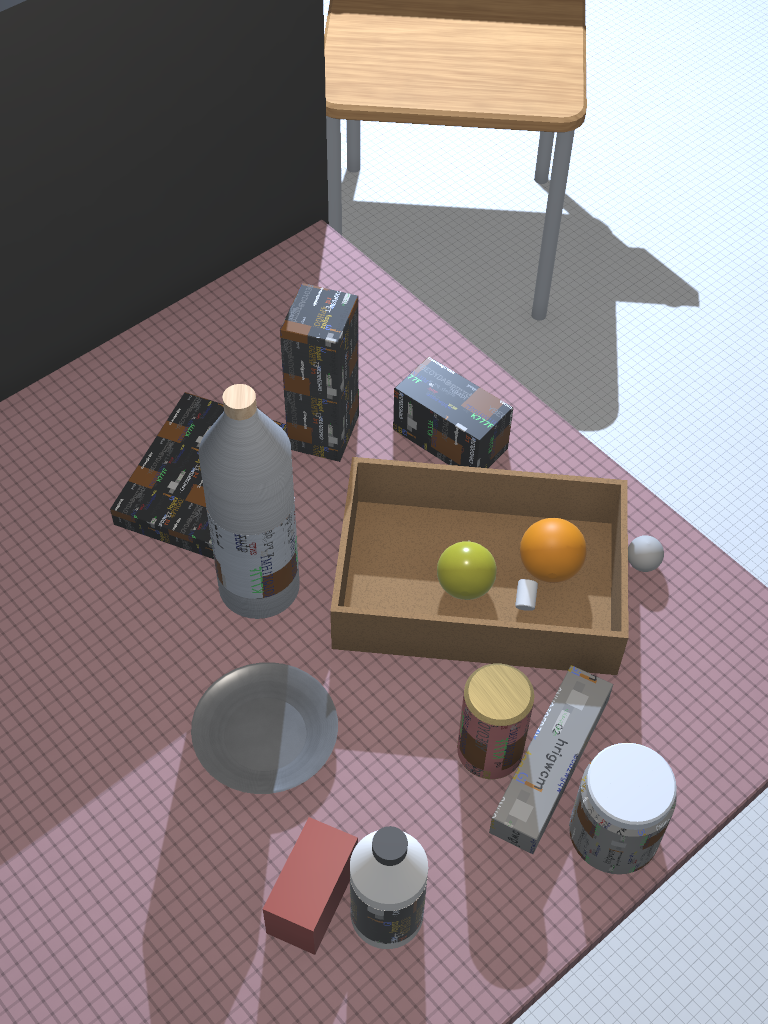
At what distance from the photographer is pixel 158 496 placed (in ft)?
5.072

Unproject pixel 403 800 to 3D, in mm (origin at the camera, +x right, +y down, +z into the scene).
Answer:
(19, 283, 1370)

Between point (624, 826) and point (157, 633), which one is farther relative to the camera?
point (157, 633)

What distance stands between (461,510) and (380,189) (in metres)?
1.386

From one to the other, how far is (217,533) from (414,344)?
18.06 inches

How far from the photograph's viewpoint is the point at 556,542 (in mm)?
1467

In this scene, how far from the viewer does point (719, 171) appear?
284.5 cm

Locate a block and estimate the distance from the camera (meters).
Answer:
(310, 886), 1.253 meters

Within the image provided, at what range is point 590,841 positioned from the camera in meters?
1.294

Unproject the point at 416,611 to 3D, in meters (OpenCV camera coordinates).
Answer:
(0.035, 0.107, 1.496)

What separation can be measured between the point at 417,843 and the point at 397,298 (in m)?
0.790

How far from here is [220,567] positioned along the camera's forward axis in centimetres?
144.1

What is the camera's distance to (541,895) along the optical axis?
4.316 feet

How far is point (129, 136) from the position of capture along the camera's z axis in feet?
5.035

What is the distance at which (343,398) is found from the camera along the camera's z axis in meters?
1.550

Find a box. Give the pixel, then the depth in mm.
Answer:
(321,370), 1498 mm

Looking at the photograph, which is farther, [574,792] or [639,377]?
[639,377]

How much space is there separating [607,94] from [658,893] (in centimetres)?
176.8
